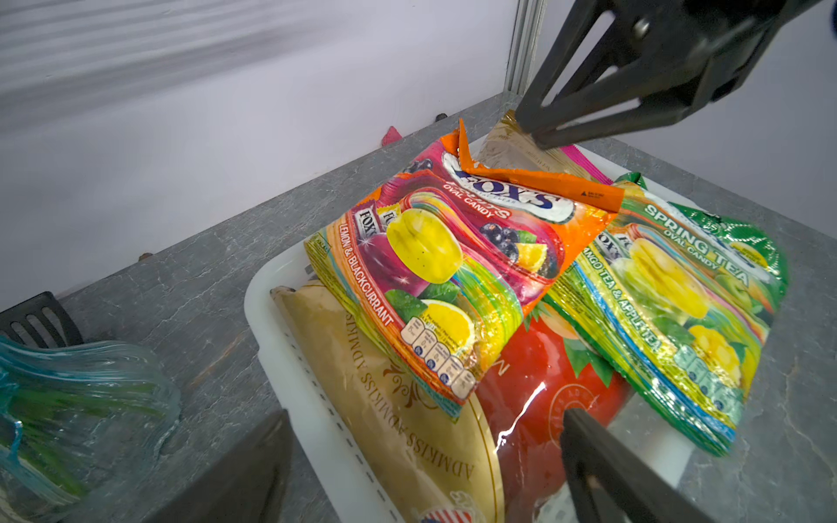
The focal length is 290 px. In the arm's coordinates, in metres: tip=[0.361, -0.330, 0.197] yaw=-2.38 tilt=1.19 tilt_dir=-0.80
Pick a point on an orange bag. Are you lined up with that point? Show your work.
Orange bag: pixel (452, 253)
Where the gripper would land if lowered vertically: (424, 462)
Offset right in the picture ≈ 0.016 m
Offset up in the picture ≈ 0.084 m
Picture right, in the arm's axes = (cos(yaw), sin(yaw)) = (cos(-2.38), sin(-2.38)) = (-0.724, -0.690)
Picture up, in the arm's axes = (-sin(yaw), cos(yaw)) = (0.690, -0.724)
Move = offset right × picture right + offset up × picture up = 0.016 × (-0.724, -0.690) + 0.084 × (0.690, -0.724) = (0.046, -0.072) m
New position = tip + move = (0.361, -0.330) + (0.046, -0.072) = (0.407, -0.402) m
Length of the move = √(0.046² + (-0.072)²) = 0.085 m
Lined up (within 0.02 m)? 0.085 ≥ 0.02, so no
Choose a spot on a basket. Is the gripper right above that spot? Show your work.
Basket: pixel (254, 312)
Where the gripper would land if lowered vertically: (424, 462)
Offset right in the picture ≈ -0.119 m
Offset up in the picture ≈ 0.083 m
Picture right, in the arm's axes = (cos(yaw), sin(yaw)) = (cos(-2.38), sin(-2.38)) = (-0.724, -0.690)
Picture up, in the arm's axes = (-sin(yaw), cos(yaw)) = (0.690, -0.724)
Move = offset right × picture right + offset up × picture up = -0.119 × (-0.724, -0.690) + 0.083 × (0.690, -0.724) = (0.143, 0.022) m
New position = tip + move = (0.361, -0.330) + (0.143, 0.022) = (0.504, -0.308) m
Length of the move = √(0.143² + 0.022²) = 0.145 m
Lined up (within 0.02 m)? 0.145 ≥ 0.02, so no
